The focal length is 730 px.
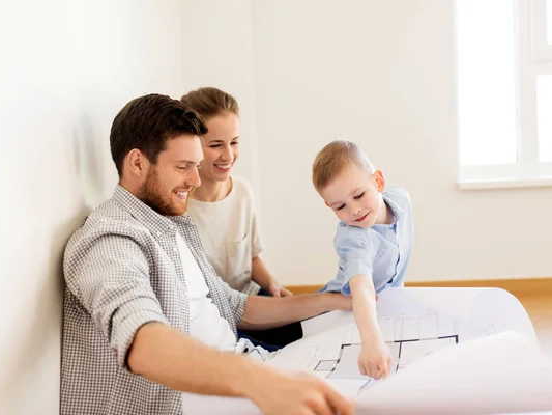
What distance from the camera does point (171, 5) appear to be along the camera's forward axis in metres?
3.08

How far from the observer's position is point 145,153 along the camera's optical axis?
1.54 m

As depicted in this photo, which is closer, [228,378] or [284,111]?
[228,378]

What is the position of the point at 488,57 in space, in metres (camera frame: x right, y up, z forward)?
(1.12, 0.79, 3.82)

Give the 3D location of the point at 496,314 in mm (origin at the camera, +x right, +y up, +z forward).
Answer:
(453, -220, 1489)

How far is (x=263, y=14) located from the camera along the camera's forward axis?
3.69m

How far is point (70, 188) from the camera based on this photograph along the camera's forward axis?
1473mm

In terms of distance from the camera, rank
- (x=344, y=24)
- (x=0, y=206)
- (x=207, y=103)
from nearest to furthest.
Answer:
(x=0, y=206)
(x=207, y=103)
(x=344, y=24)

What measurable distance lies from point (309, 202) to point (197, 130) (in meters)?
2.20

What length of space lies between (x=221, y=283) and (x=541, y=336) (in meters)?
1.62

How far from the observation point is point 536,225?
370cm

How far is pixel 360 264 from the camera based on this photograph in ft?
5.58

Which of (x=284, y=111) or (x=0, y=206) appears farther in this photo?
(x=284, y=111)

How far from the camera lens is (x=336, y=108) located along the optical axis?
3.70 m

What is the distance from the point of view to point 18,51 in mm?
1204

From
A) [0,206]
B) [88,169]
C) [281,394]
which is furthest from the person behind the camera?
[88,169]

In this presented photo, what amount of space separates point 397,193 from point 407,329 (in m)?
0.53

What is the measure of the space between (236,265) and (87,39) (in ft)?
2.91

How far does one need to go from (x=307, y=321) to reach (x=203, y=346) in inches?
33.1

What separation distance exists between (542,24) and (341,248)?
248cm

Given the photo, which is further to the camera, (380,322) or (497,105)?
(497,105)

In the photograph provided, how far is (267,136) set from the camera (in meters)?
3.74

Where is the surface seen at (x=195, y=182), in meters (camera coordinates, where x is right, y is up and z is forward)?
(-0.18, 0.06, 1.60)
